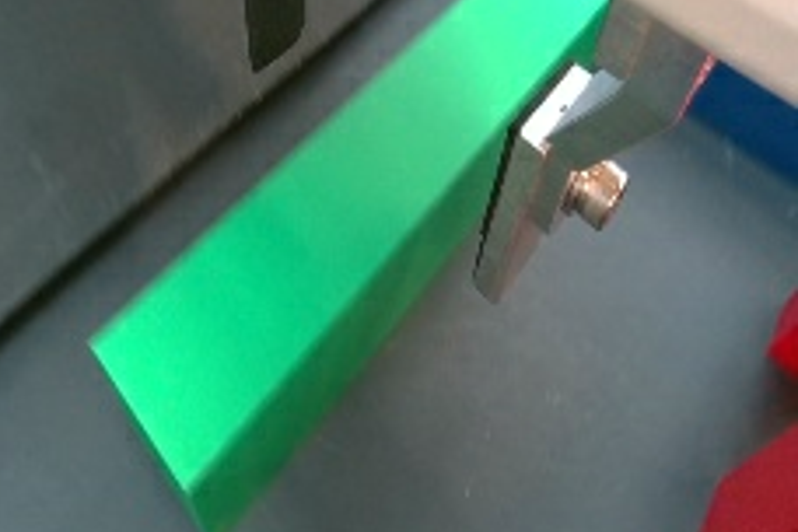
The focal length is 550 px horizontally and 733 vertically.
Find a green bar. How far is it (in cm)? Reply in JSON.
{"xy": [225, 362], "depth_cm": 12.6}
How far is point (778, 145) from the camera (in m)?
0.205
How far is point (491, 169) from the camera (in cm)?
17.8
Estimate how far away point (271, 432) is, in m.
0.133
